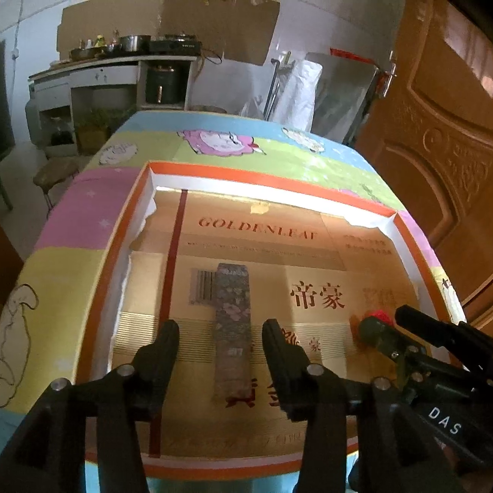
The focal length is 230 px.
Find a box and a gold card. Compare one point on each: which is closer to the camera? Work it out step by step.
Box: at (231, 326), depth ≈ 12.5 cm
Gold card: at (316, 266), depth ≈ 18.8 cm
Compare the depths: 12.5 < 18.8
Closer: box
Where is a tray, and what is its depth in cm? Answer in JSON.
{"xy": [100, 303], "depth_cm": 11.7}
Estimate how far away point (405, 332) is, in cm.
16.1
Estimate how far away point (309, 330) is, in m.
0.151
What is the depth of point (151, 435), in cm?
9.8
